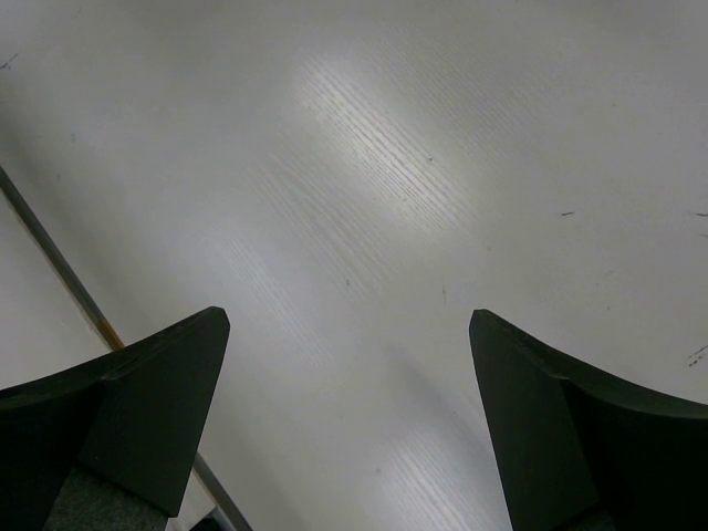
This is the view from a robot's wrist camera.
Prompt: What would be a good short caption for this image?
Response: Open gripper above an empty tabletop

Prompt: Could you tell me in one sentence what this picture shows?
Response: Two dark gripper fingers are held open over a pale, scuffed surface with faint wood grain and a narrow gap running along the left side.

Prompt: What distance separates point [271, 322] from the camera? Use inches. Reply in plain English.
Response: From the viewpoint of this photo, point [271, 322] is 13.6 inches away.

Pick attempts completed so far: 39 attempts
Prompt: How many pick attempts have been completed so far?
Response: So far, 39 attempts have been completed.

Prompt: Find the distance between point [470, 37] and point [155, 93]. Use inches. Reply in plain English.
Response: Point [470, 37] and point [155, 93] are 10.8 inches apart.

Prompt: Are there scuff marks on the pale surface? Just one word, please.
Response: Yes

